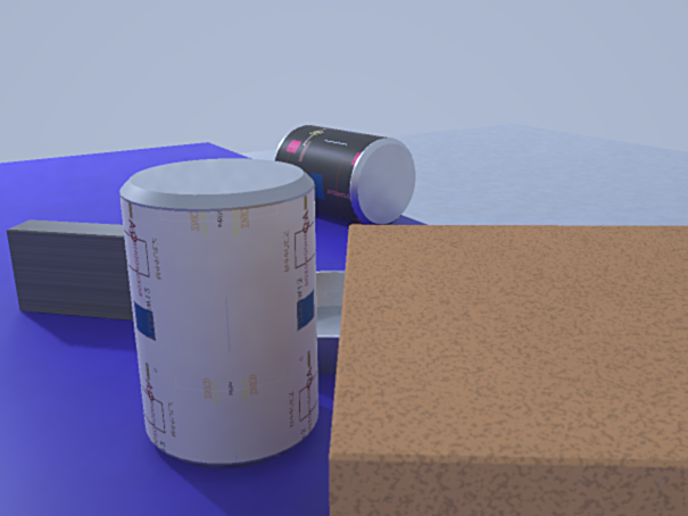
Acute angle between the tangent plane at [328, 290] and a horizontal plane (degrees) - 70 degrees
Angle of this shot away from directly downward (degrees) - 71 degrees
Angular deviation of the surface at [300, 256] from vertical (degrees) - 0 degrees
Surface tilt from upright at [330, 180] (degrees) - 7 degrees
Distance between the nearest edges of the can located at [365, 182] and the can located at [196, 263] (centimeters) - 25.0 centimeters
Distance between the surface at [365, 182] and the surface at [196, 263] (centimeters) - 33.4 centimeters
